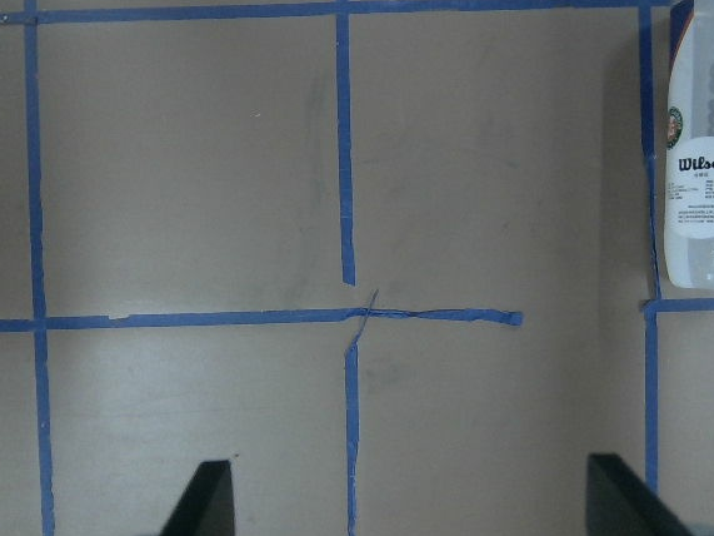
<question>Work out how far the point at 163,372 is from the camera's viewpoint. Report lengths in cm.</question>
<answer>46.1</answer>
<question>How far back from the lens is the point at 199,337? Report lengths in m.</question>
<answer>0.460</answer>
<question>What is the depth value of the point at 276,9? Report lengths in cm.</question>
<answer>44.9</answer>
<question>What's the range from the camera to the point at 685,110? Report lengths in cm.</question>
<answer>40.3</answer>
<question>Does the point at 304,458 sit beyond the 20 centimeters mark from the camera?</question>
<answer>yes</answer>
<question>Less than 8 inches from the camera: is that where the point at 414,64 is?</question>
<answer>no</answer>
